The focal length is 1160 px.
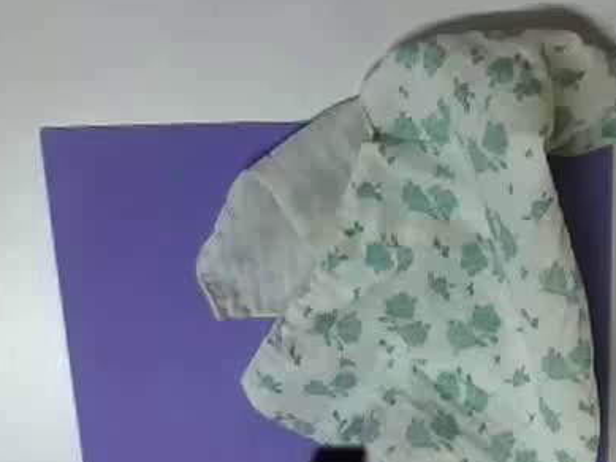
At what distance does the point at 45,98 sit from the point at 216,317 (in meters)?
0.122

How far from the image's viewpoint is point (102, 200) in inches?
21.73

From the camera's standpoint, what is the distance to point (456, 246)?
0.519 m

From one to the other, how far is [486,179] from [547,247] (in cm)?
3.7

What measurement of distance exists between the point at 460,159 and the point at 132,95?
0.491 feet

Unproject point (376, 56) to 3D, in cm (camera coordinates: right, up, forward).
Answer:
(3.1, 7.6, 52.2)

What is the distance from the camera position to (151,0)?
1.740 ft

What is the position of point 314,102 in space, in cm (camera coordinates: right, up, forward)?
(0.4, 5.7, 53.0)

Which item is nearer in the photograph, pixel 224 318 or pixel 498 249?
pixel 498 249

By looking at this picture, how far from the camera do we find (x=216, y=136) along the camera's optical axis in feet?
1.768

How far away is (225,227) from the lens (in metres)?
0.538

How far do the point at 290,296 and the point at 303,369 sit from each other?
0.034 metres

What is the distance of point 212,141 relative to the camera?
540mm

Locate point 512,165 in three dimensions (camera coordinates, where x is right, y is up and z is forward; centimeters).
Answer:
(8.1, 2.6, 45.6)

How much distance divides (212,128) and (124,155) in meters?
0.042

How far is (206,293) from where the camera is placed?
1.802ft

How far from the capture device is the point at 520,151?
45.3cm

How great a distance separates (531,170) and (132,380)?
22.8cm

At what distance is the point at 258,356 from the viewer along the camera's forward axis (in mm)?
545
